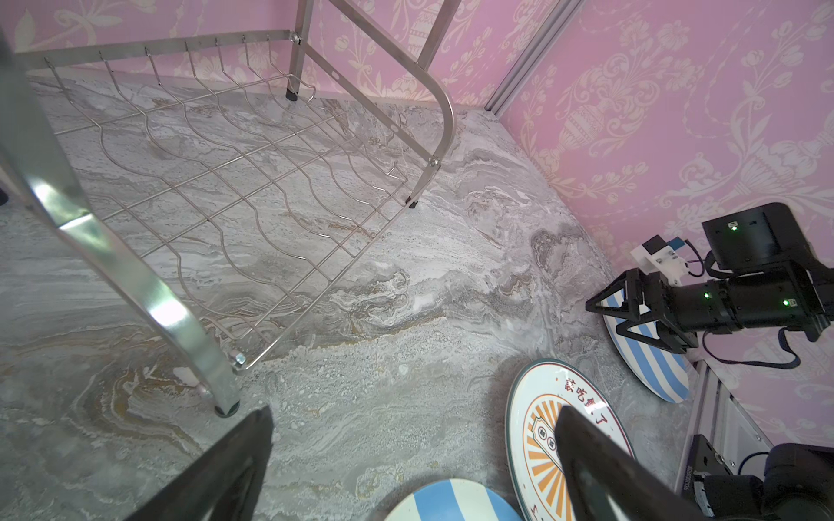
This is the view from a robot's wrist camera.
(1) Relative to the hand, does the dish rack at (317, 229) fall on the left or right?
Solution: left
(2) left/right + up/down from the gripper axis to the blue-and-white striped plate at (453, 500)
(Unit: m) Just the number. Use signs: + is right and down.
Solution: (0.036, 0.205)
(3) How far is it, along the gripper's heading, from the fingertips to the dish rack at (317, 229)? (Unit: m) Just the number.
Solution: 0.256
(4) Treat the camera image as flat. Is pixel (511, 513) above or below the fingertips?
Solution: below
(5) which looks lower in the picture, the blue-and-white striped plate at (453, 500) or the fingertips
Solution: the blue-and-white striped plate at (453, 500)
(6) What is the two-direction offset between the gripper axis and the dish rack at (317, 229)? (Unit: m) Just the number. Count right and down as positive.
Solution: (-0.108, 0.038)
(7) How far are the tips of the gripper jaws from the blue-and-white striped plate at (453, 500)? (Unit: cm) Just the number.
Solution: 22.2
